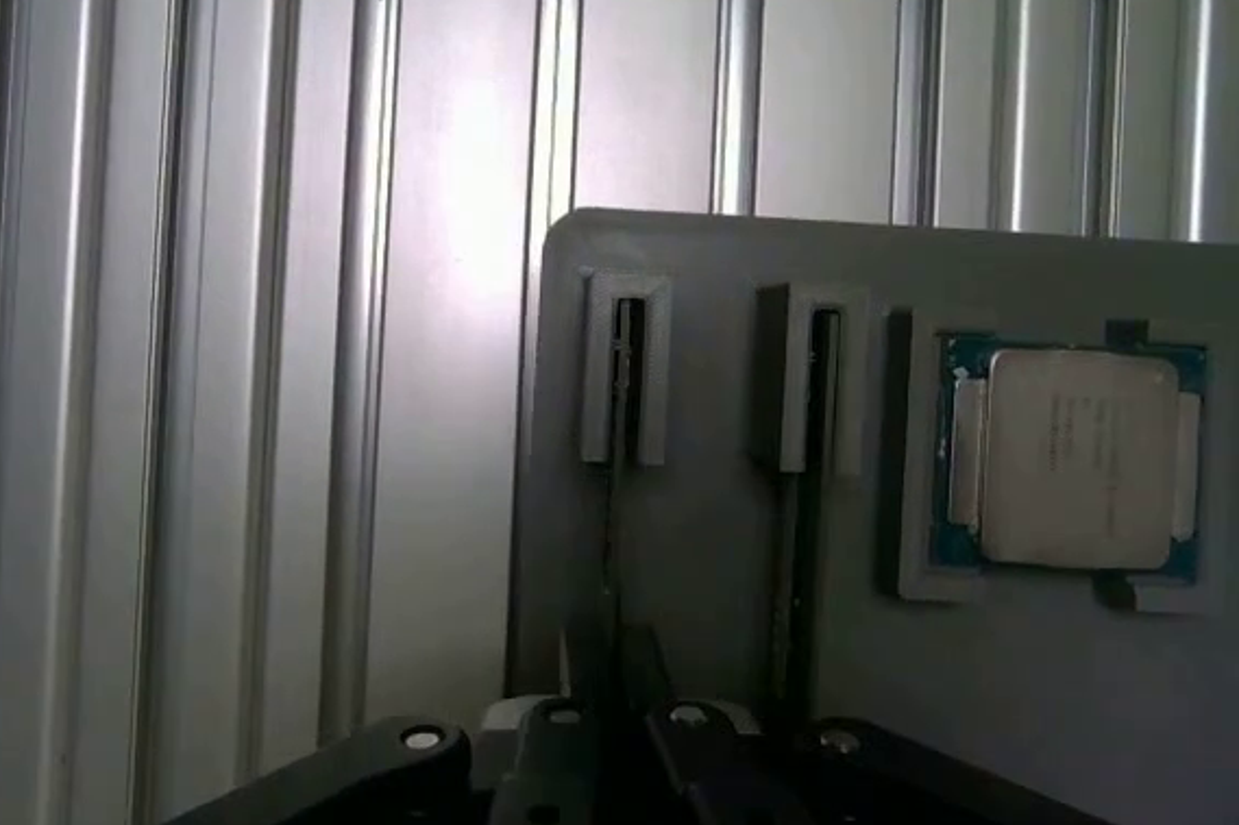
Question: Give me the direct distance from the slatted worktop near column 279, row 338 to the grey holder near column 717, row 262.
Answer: Approximately 96 mm

